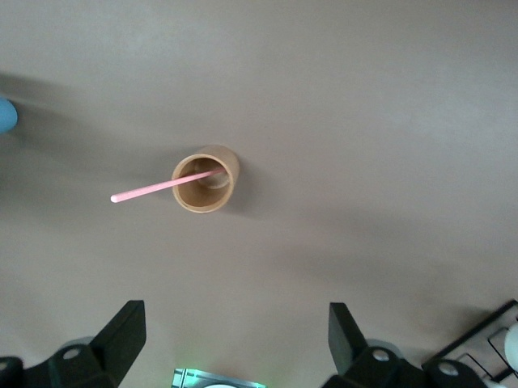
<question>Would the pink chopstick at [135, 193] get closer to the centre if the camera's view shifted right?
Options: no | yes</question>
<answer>no</answer>
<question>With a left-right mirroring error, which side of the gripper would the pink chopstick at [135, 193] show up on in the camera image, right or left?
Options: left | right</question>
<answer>right</answer>
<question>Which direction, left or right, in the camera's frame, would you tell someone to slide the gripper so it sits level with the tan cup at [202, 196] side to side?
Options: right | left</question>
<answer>left</answer>
